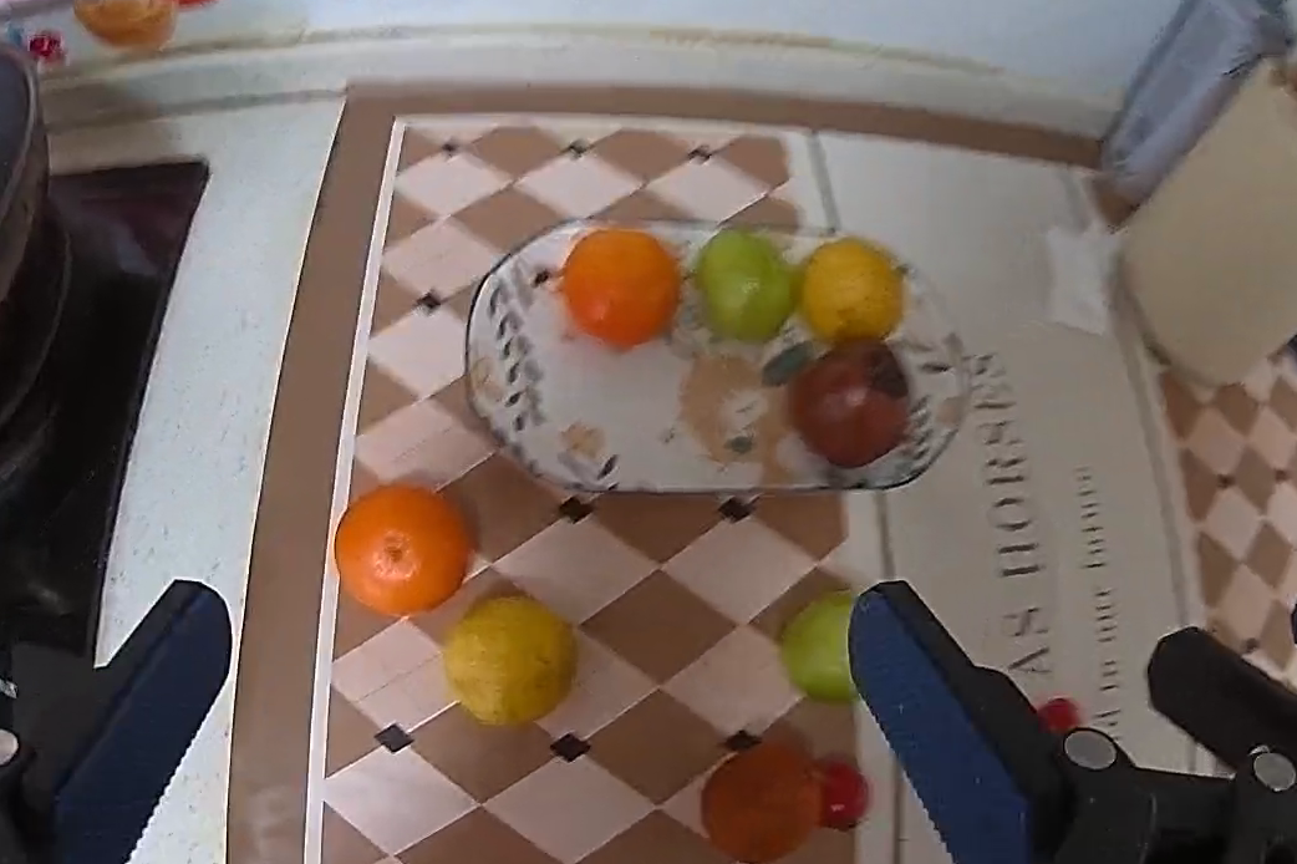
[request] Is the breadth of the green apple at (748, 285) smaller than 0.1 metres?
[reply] Yes.
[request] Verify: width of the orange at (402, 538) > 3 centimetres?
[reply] Yes.
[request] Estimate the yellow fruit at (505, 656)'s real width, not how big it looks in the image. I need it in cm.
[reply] 5.6 centimetres.
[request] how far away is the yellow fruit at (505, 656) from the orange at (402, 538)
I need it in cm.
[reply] 7.0 centimetres.
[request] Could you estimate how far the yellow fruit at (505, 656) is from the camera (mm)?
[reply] 305 millimetres.
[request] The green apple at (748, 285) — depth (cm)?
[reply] 38.1 centimetres.
